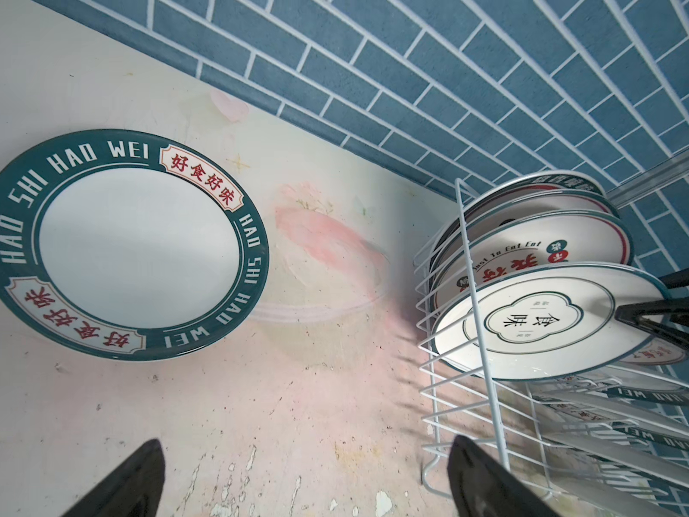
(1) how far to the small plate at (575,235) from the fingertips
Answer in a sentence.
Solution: The distance separating the small plate at (575,235) from the fingertips is 13.0 in.
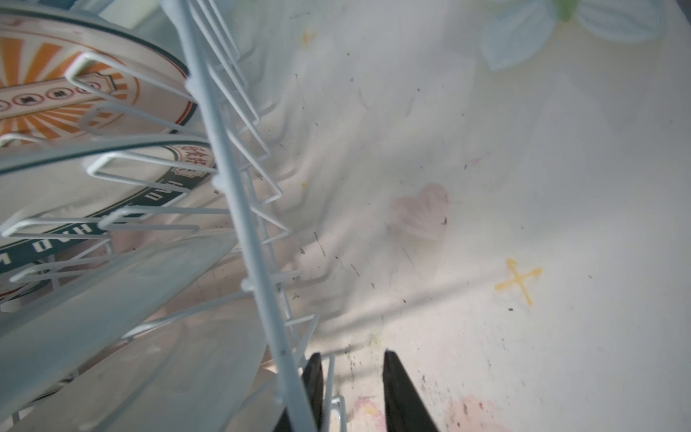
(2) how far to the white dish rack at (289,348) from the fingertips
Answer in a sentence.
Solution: The distance separating the white dish rack at (289,348) from the fingertips is 1.7 in.
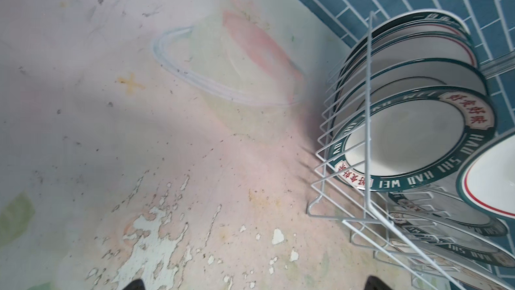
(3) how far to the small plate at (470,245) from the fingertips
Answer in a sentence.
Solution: The distance separating the small plate at (470,245) from the fingertips is 17.2 in.
